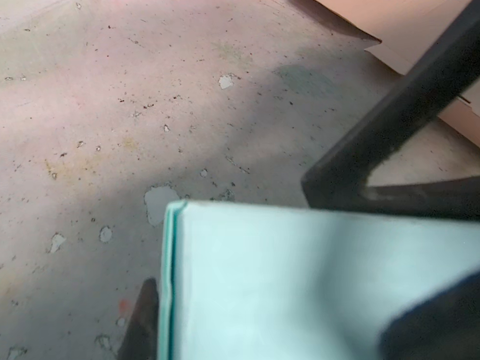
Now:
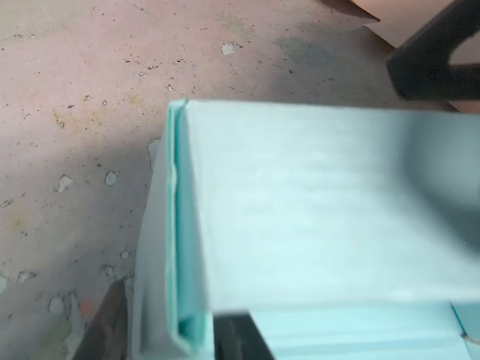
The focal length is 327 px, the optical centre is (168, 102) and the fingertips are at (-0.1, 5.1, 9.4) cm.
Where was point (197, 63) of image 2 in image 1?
[193, 99]
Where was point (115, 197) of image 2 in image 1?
[111, 256]
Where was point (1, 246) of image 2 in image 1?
out of view
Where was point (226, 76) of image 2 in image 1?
[225, 111]
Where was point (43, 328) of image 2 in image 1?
out of view
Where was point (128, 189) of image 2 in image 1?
[123, 246]
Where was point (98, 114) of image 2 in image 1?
[92, 162]
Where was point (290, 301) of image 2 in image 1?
out of view
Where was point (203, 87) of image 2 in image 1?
[201, 126]
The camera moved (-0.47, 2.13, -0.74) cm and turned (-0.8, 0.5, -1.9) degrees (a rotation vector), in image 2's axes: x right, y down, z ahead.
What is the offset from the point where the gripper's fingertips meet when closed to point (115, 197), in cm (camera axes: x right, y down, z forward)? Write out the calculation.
In image 1: (111, 256)
Lens distortion: small, but non-square pixels can throw off triangulation
Depth by eye: about 16.7 cm
Right of the camera: about -2.7 cm
Down from the camera: about 4.5 cm
Offset = (right, down, depth) - fingertips = (-2.7, 4.5, 16.7) - (-0.1, 5.1, 9.4) = (-2.6, -0.6, 7.3) cm
Between the fingers? no
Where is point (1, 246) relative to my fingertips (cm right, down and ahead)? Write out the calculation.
In image 1: out of view, so can't triangulate
Depth by eye: about 14.7 cm
Right of the camera: about -7.5 cm
Down from the camera: about 5.9 cm
Offset = (right, down, depth) - fingertips = (-7.5, 5.9, 14.7) - (-0.1, 5.1, 9.4) = (-7.4, 0.8, 5.3) cm
Between the fingers? no
